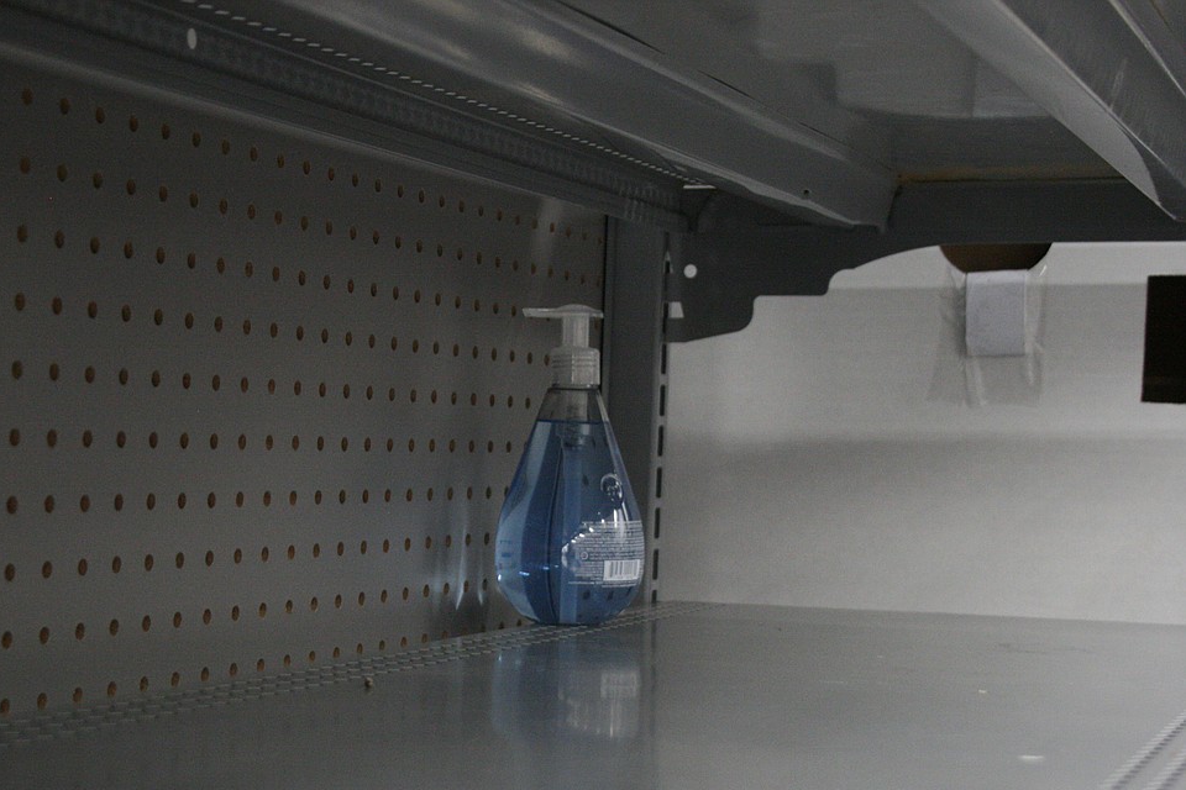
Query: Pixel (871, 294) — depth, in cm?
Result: 174.6 cm
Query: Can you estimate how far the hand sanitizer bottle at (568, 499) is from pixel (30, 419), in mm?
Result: 397 mm
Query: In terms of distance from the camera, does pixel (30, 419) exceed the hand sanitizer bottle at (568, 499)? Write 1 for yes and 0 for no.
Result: 0
